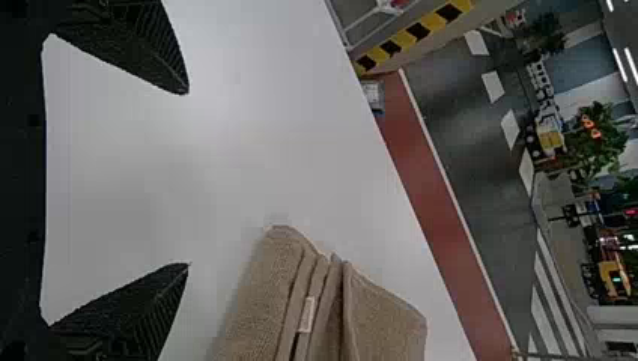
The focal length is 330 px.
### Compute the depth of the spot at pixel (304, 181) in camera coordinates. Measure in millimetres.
365

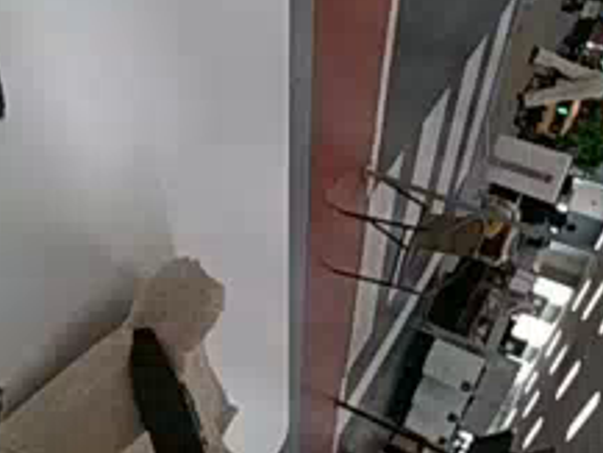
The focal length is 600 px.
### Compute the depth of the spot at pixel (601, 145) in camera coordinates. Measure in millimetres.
9904

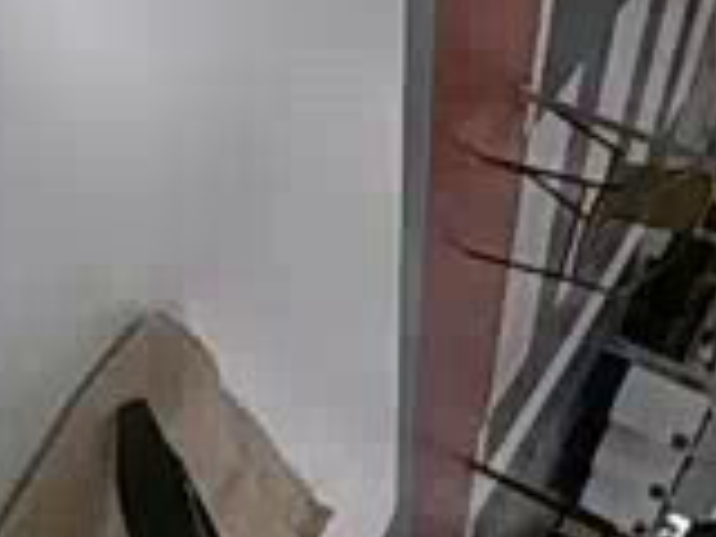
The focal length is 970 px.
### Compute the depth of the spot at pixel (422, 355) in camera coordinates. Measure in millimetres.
4132

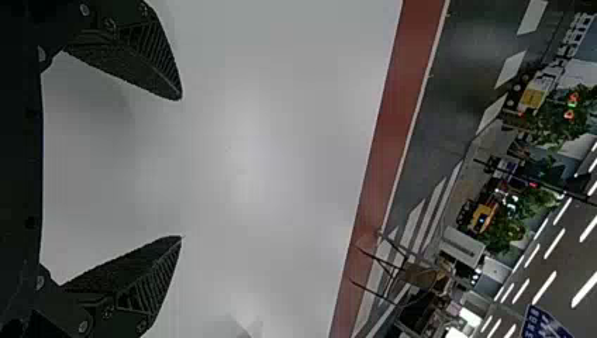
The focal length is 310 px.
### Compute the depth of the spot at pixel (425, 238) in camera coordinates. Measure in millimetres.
6166

